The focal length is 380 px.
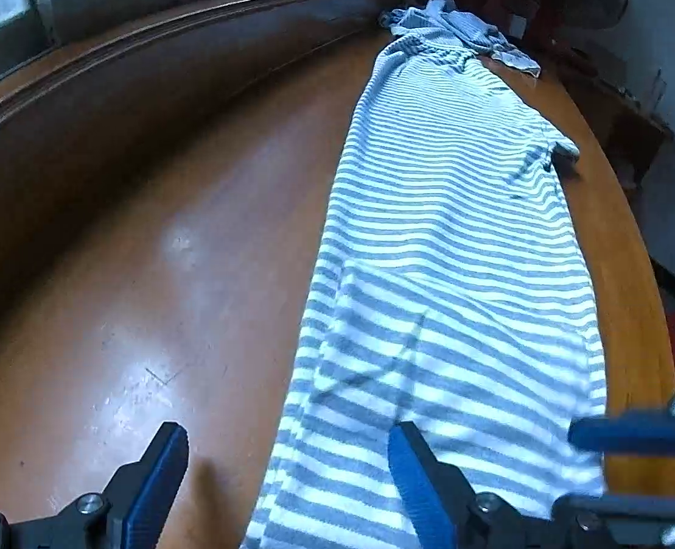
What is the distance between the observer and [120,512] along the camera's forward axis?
0.059 meters

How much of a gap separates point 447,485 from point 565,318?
0.143 metres

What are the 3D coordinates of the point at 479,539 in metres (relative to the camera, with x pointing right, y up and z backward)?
(0.033, -0.055, -0.061)

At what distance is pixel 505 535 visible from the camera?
5.8 cm

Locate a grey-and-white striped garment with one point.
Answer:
(450, 289)

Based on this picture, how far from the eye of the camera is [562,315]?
0.594ft

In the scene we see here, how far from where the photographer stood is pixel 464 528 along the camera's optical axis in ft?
0.214

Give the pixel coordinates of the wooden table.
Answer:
[127,337]

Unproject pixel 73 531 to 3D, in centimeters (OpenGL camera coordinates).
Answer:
(-5.3, -5.1, -4.8)

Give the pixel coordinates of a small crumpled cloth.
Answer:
(462, 30)

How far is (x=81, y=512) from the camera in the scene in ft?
0.178

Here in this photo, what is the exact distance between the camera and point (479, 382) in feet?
0.470

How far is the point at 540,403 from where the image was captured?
139mm

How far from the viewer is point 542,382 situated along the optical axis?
14.7 cm
